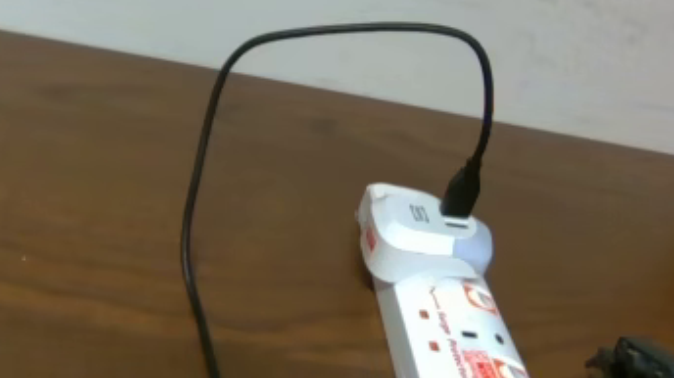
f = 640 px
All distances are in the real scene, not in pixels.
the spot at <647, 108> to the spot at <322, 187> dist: 15.6 inches
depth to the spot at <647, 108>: 26.9 inches
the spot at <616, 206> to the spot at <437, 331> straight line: 12.2 inches
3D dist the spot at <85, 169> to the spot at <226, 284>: 5.4 inches
